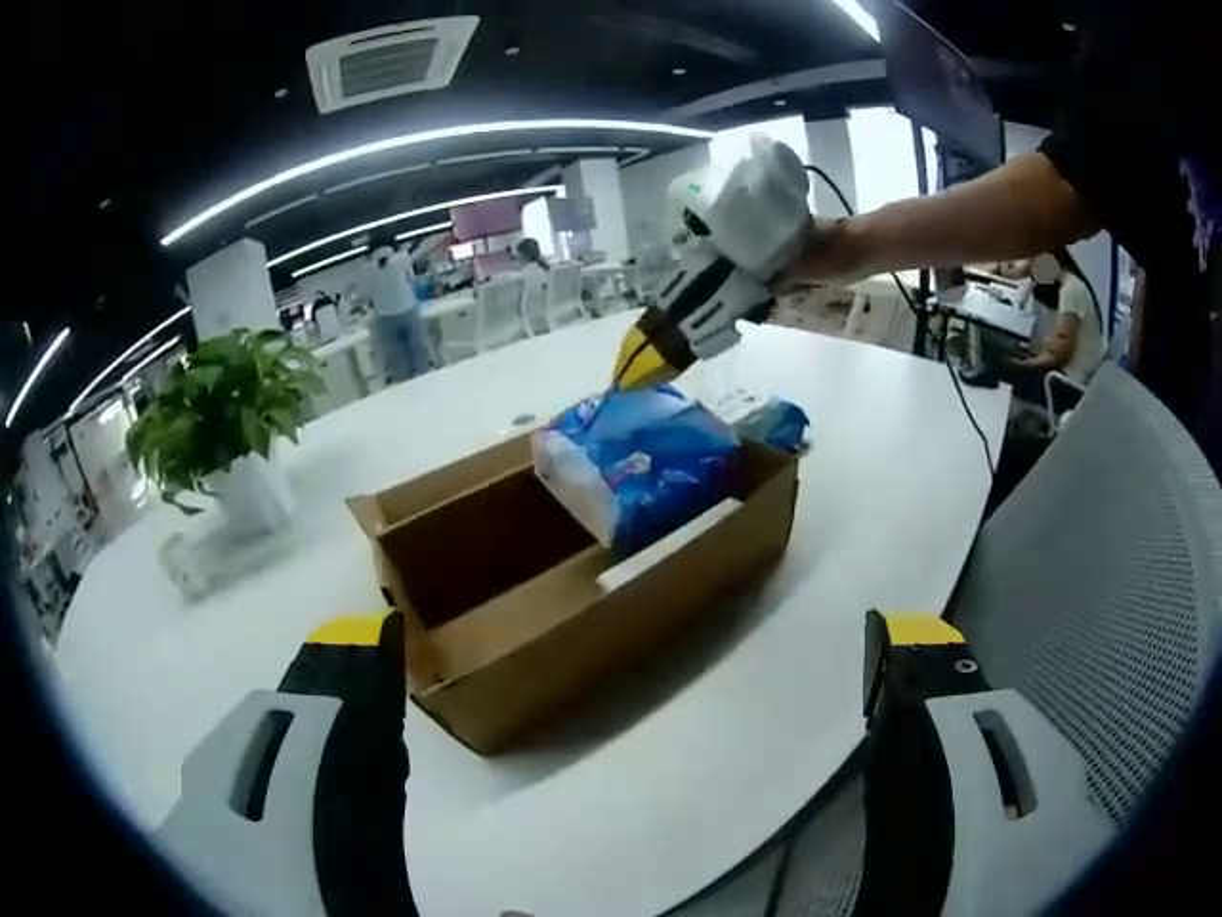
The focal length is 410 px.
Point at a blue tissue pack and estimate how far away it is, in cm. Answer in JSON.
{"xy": [638, 459], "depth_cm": 26.8}
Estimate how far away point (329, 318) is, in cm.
384.5
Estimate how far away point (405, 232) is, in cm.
501.1
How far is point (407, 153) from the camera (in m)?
3.49
